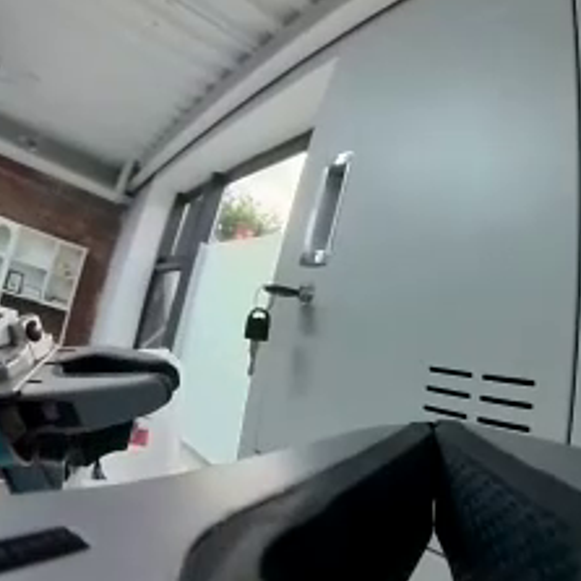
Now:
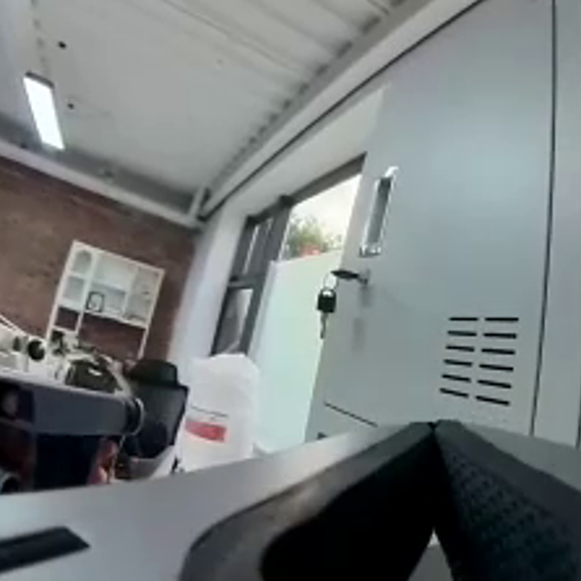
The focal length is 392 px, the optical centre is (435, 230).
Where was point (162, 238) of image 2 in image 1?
[86, 213]
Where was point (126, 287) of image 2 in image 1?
[47, 266]
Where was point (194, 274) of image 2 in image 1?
[118, 254]
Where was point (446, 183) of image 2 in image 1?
[422, 179]
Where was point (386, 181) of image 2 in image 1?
[338, 169]
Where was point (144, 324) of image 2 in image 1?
[65, 306]
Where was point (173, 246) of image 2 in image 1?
[97, 222]
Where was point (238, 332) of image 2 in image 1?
[164, 318]
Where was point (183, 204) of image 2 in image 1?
[110, 177]
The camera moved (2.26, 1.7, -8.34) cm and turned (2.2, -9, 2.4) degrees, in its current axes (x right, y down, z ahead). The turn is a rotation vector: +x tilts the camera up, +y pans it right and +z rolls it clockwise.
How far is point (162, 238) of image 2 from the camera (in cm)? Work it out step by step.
Match in image 1: (86, 213)
Lens distortion: too large to triangulate
Depth ≈ 371.0 cm
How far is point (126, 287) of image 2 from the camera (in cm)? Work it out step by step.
Match in image 1: (47, 266)
Lens distortion: too large to triangulate
Depth ≈ 341.4 cm
